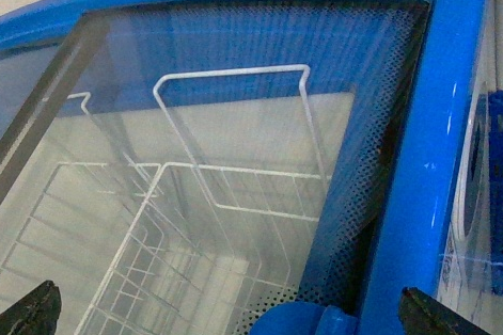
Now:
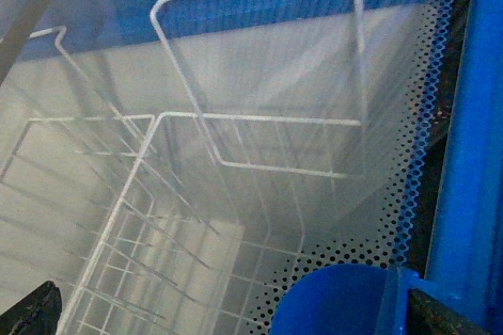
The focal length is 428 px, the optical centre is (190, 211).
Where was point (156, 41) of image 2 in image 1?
[159, 108]
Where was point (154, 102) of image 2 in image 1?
[160, 154]
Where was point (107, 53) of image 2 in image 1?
[123, 115]
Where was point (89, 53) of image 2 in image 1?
[108, 114]
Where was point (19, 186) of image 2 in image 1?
[47, 219]
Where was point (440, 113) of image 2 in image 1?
moved
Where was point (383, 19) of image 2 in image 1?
[324, 102]
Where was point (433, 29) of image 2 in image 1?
[349, 115]
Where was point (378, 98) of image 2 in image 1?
[331, 158]
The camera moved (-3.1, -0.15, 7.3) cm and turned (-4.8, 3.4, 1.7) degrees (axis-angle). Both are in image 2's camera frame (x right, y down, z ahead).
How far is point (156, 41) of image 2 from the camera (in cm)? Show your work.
In image 1: (159, 108)
Lens distortion: small
Without the rotation = (159, 108) rotated by (4.8, -3.4, -1.7) degrees = (129, 70)
Parallax in y = 70 - 41 = 29 px
Pixels from centre = 70 - 211 = -141 px
Depth = (focal length · move down - pixels from centre · move ahead) / parallax = (428 · (-0.15) - (-141) · 7.3) / 29 = (-64.2 - (-1029.3)) / 29 = 965.1 / 29 = 33.3 cm
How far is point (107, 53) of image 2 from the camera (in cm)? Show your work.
In image 1: (123, 115)
Lens distortion: small
Without the rotation = (123, 115) rotated by (4.8, -3.4, -1.7) degrees = (91, 78)
Parallax in y = 78 - 53 = 25 px
Pixels from centre = 78 - 211 = -133 px
Depth = (focal length · move down - pixels from centre · move ahead) / parallax = (428 · (-0.15) - (-133) · 7.3) / 25 = (-64.2 - (-970.9)) / 25 = 906.7 / 25 = 36.3 cm
